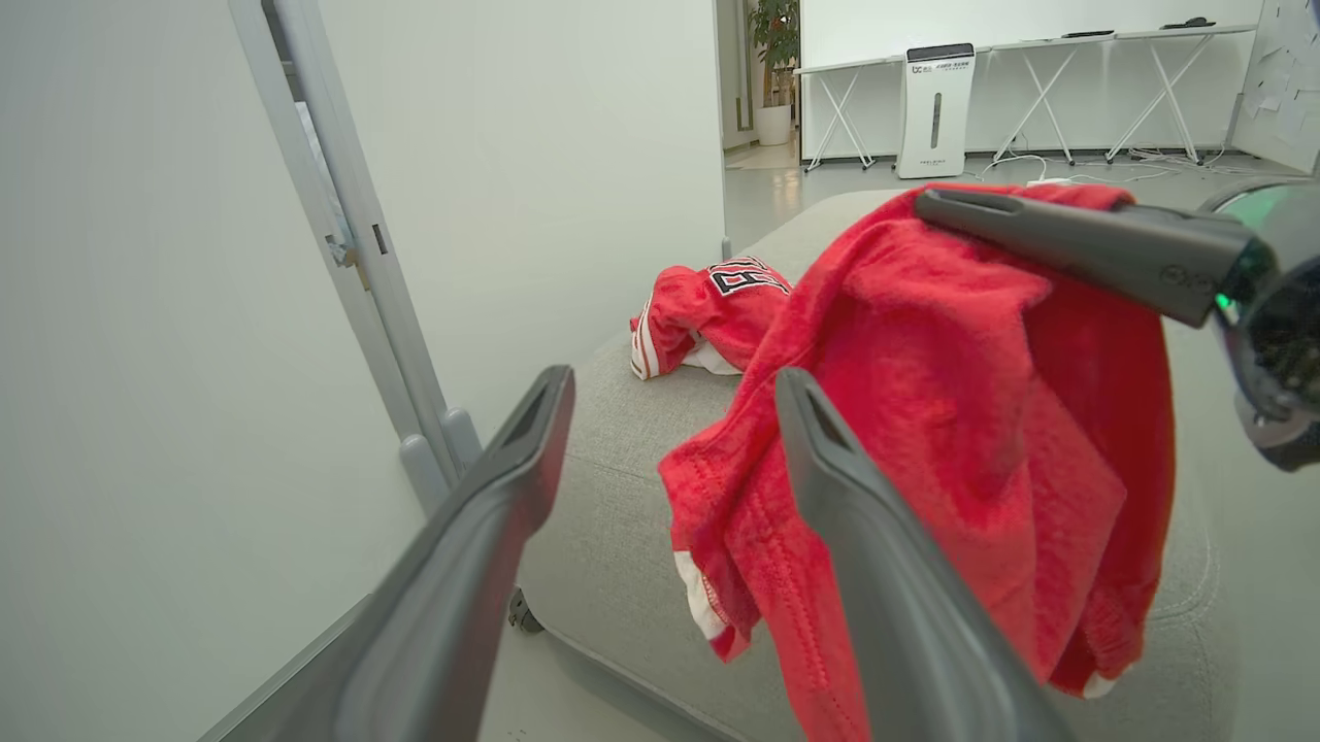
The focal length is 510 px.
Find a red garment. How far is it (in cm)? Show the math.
Location: (713, 305)
Endpoints: (707, 268), (714, 371)
Size in pixels = √((714 − 707)² + (371 − 268)²) = 103 px
Physical size ≈ 9.0 cm
Depth = focal length × physical size ÷ size in pixels = 510 × 9.0 ÷ 103 = 44.6 cm
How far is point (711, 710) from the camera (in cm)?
40.4
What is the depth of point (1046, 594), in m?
0.148
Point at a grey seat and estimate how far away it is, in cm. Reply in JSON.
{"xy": [598, 578], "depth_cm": 41.3}
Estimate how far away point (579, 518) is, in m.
0.413
